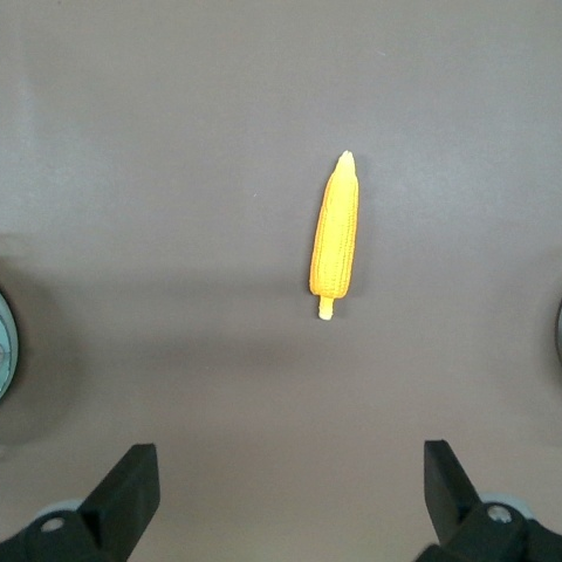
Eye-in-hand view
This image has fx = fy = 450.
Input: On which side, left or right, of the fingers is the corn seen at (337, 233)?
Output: right
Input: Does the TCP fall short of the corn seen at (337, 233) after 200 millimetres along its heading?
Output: yes
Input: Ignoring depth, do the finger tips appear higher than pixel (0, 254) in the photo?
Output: no
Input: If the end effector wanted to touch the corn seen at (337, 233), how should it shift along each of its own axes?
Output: 33 millimetres to the right, 74 millimetres up, 392 millimetres forward
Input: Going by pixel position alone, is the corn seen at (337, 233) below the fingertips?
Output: no
